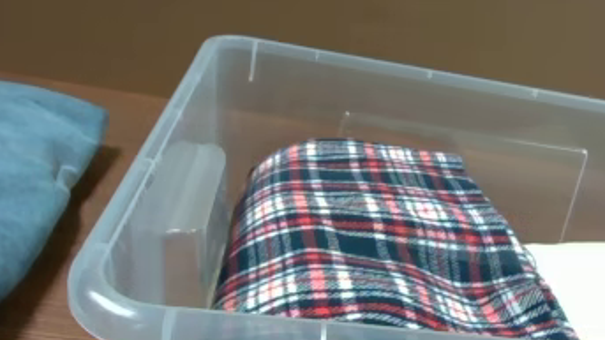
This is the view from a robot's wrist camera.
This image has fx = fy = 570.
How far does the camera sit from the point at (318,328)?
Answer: I'd estimate 16.7 centimetres.
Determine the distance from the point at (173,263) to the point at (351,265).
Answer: Approximately 7.7 centimetres.
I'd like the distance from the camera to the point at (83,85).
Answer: 61.9 centimetres, roughly.
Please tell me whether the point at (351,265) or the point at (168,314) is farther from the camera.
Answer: The point at (351,265) is further.
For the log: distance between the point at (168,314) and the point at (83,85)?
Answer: Roughly 50.7 centimetres.
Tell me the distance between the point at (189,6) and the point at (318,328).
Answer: Roughly 46.8 centimetres.
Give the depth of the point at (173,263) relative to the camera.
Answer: About 25.1 centimetres from the camera.
